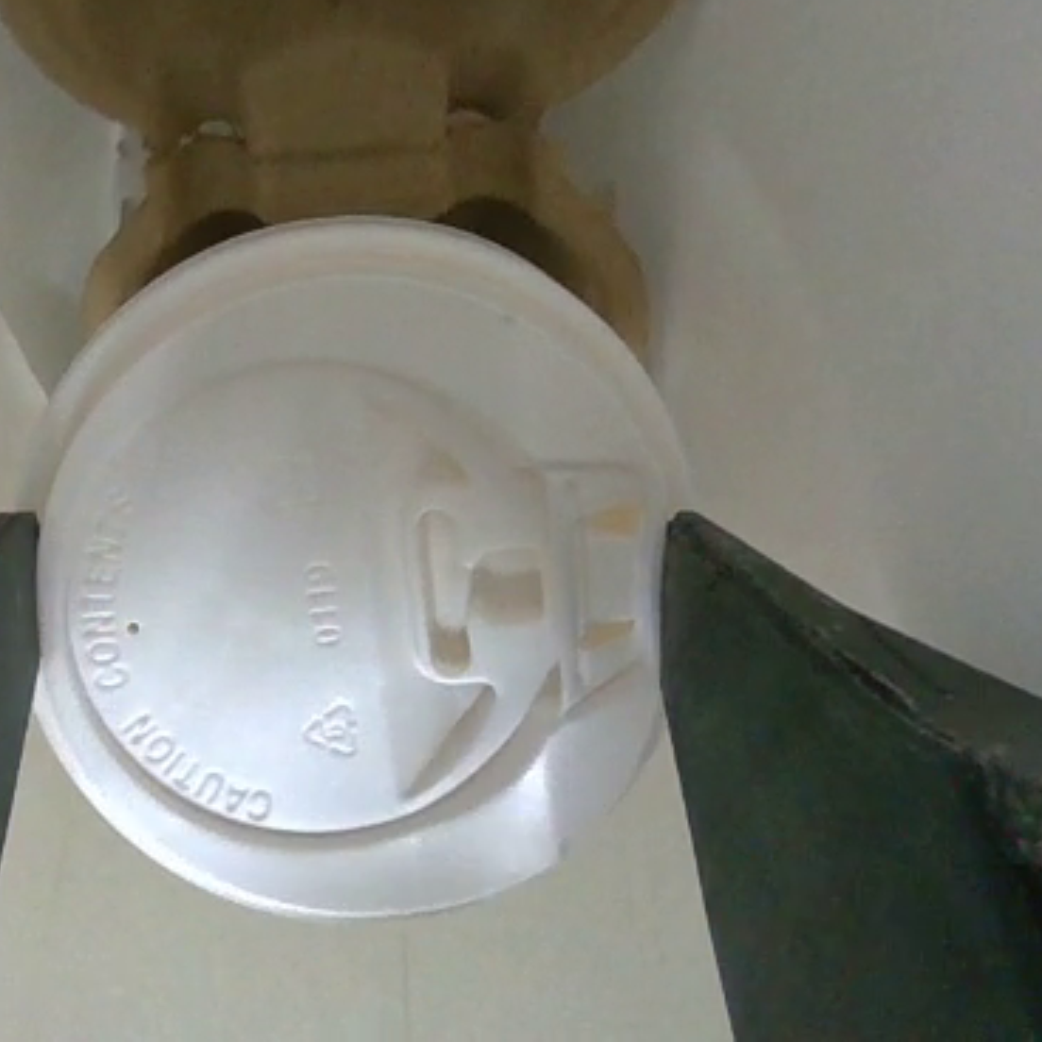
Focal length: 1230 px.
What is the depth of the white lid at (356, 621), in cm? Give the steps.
Real span ~ 8.7 cm
Edge pixels: (356, 219), (356, 915)
Span in the image = 915 - 219 = 696 px
Depth = focal length * real span / span in the image = 1230 * 8.7 / 696 = 15.4 cm
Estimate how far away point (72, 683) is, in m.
0.145
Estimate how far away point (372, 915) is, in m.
0.153
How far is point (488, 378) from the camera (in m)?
0.144
